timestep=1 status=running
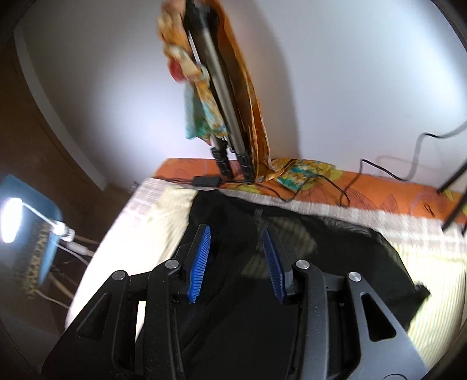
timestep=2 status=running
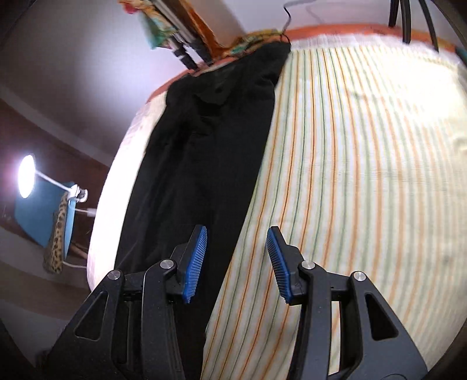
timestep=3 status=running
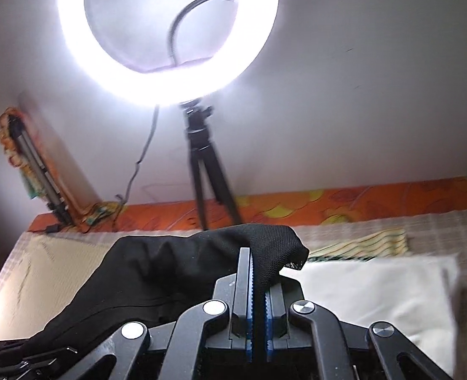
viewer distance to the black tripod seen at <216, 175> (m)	0.35
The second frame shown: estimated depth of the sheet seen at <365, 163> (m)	0.12
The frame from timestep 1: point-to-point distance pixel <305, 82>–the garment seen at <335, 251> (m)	0.23
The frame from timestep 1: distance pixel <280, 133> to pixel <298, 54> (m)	0.14
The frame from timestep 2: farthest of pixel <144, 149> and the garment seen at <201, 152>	pixel <144, 149>
